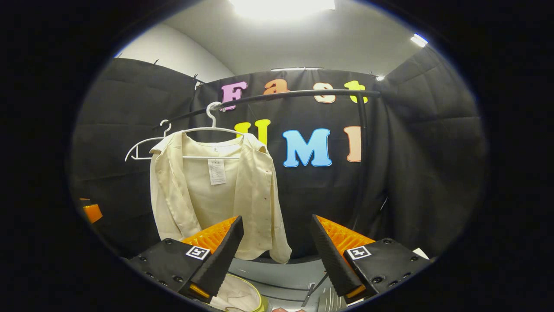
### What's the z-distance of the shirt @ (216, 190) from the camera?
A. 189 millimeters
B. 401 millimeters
B

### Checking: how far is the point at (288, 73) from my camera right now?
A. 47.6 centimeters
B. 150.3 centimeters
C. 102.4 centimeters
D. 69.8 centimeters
C

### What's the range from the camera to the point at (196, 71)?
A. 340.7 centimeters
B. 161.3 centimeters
B

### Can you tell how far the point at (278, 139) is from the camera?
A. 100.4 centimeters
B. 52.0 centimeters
A

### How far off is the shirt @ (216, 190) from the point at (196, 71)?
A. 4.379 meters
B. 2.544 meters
B

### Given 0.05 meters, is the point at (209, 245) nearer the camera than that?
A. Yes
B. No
B

